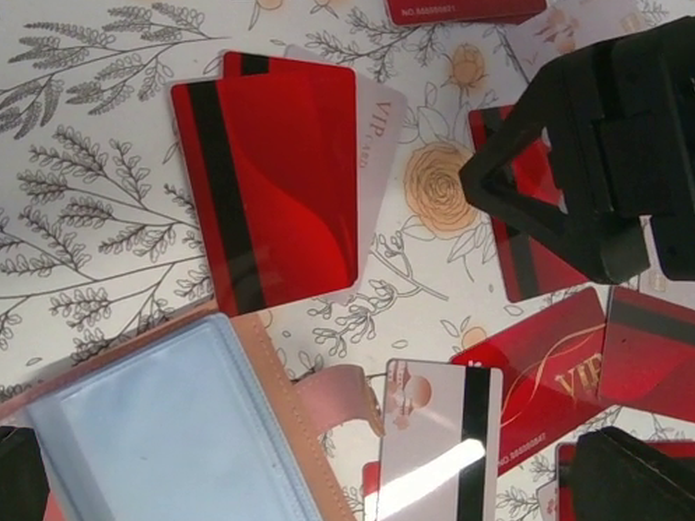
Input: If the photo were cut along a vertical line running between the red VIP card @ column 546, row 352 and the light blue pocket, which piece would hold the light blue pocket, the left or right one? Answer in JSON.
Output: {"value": "left"}
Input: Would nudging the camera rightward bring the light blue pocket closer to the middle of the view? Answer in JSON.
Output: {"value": "no"}
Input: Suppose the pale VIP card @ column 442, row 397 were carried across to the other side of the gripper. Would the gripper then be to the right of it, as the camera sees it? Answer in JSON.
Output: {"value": "yes"}
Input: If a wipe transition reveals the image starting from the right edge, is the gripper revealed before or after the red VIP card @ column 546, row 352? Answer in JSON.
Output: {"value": "after"}
